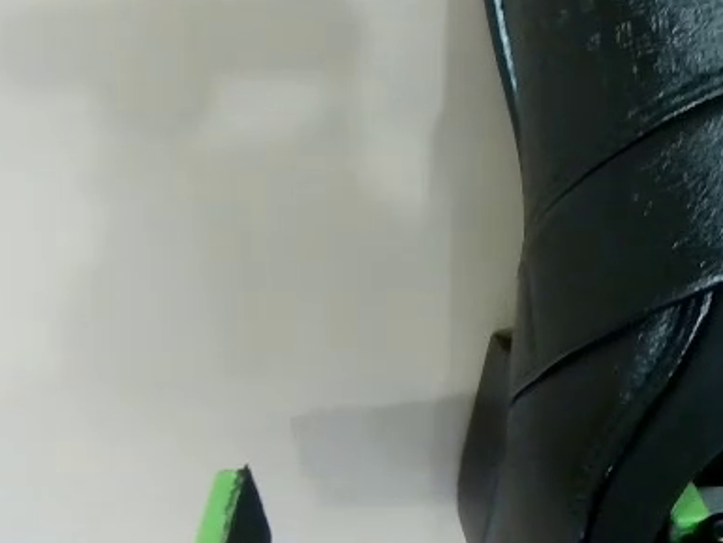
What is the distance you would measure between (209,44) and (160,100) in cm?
1.6

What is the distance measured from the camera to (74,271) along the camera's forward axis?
146 millimetres

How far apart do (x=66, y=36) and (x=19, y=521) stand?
129 mm

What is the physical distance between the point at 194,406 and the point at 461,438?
71mm

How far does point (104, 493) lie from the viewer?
167 millimetres

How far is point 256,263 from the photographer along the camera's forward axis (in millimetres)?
152

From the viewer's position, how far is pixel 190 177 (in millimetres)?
143

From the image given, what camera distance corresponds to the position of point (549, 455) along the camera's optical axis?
0.320 feet

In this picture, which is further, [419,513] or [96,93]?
[419,513]

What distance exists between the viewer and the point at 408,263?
159 millimetres

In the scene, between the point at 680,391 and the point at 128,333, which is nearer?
the point at 680,391

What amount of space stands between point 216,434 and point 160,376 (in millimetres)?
21

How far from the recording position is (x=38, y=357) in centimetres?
15.1

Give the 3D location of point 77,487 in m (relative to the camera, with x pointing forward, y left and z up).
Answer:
(0.165, 0.076, -0.057)

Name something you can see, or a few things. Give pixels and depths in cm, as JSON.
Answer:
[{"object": "shoe", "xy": [688, 83], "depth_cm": 8.5}]

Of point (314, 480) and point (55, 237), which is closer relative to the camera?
point (55, 237)

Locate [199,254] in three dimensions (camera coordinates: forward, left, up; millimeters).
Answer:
(149, 36, 4)

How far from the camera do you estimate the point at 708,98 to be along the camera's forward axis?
0.273 feet
